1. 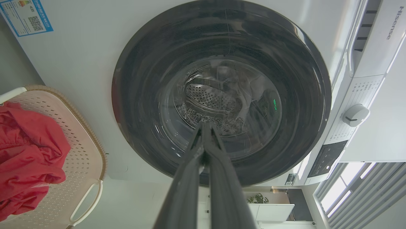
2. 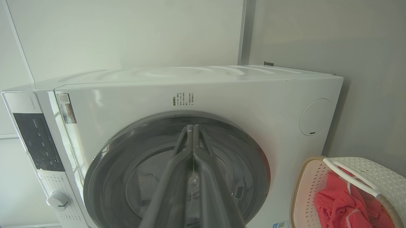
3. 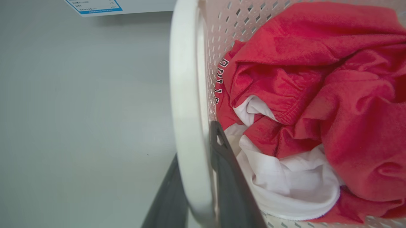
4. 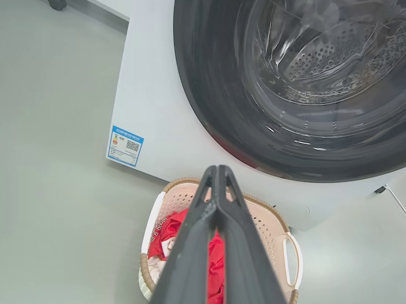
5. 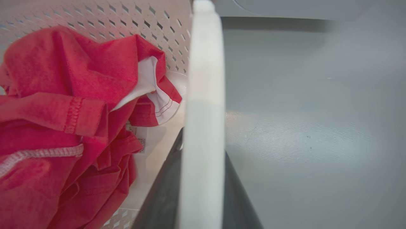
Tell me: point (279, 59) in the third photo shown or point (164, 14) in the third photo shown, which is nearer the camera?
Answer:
Should be point (279, 59) in the third photo shown.
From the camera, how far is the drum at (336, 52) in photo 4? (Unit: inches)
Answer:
The camera is 14.2 inches from the drum at (336, 52) in photo 4.
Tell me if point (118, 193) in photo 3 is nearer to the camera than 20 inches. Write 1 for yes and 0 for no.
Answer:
1
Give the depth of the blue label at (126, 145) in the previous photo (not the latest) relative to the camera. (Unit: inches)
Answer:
The blue label at (126, 145) in the previous photo (not the latest) sits about 21.1 inches away.
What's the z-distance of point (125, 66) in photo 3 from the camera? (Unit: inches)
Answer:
Estimated at 9.6 inches.
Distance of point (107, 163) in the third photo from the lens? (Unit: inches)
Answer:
Estimated at 9.0 inches.
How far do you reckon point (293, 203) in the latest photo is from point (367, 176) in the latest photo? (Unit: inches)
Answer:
I get 3.3 inches.
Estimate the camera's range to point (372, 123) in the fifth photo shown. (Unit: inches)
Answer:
6.7 inches.
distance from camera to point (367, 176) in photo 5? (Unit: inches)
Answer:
Its depth is about 6.5 inches.
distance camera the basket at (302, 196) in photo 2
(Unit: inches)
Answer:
Its depth is about 18.4 inches.
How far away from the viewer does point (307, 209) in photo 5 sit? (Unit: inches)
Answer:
Depth: 7.0 inches.
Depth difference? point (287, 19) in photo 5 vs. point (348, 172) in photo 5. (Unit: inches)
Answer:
That's about 1.3 inches.
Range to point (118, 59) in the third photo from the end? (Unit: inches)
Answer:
Roughly 9.5 inches.
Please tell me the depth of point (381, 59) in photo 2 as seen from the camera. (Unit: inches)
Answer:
Roughly 14.8 inches.
